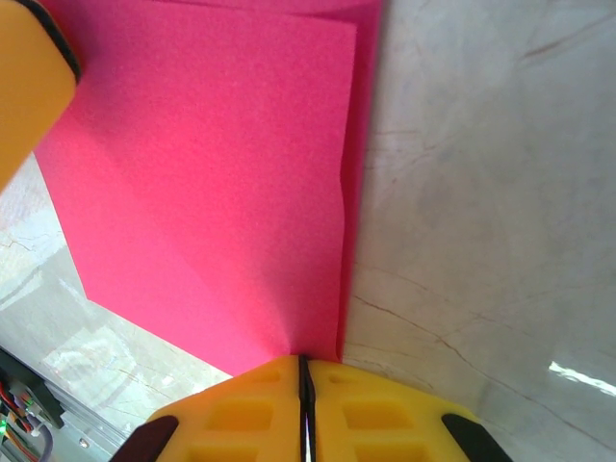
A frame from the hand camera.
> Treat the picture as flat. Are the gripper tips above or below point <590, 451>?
Above.
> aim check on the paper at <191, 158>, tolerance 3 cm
Nope.
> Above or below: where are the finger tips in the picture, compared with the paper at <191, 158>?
Below.
